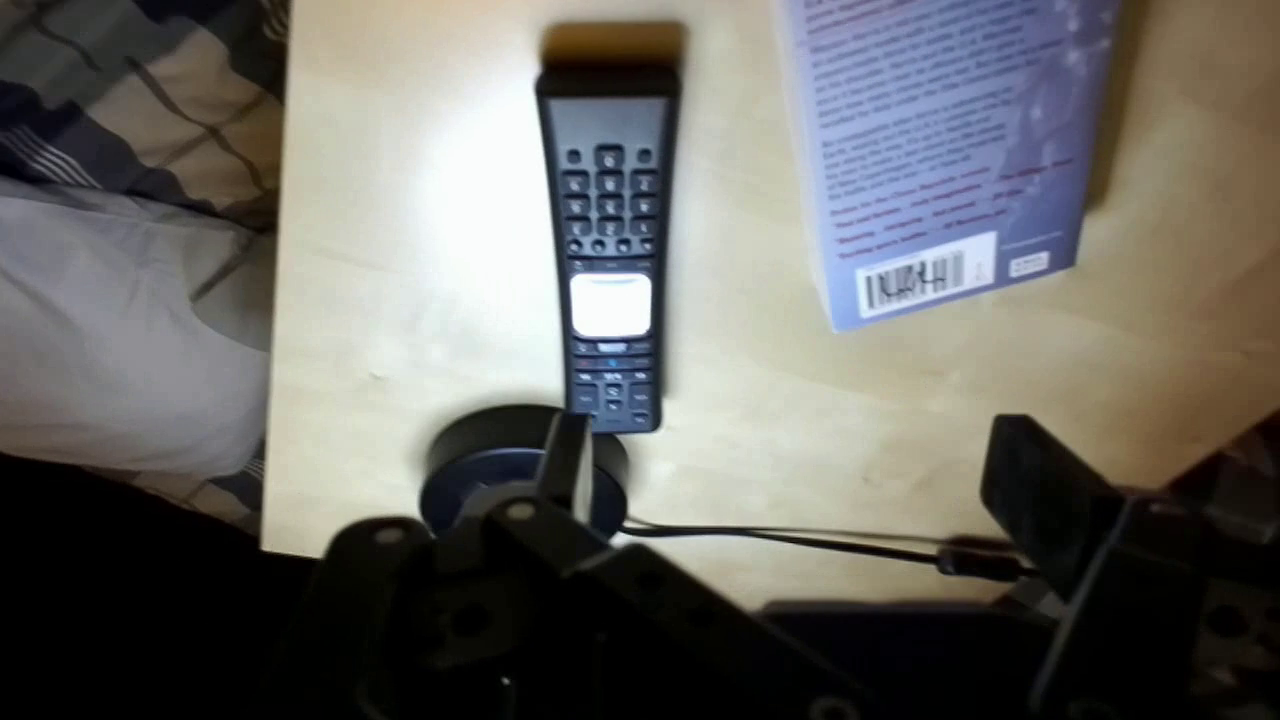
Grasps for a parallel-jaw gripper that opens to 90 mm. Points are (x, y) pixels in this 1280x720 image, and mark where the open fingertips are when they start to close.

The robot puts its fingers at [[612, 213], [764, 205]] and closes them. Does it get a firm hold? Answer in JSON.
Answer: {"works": false, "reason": "finger_hits_object"}

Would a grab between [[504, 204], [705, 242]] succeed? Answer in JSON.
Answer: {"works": true}

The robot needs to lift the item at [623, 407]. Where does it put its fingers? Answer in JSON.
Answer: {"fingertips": [[533, 270], [685, 269]]}

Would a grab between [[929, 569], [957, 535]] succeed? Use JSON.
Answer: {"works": true}

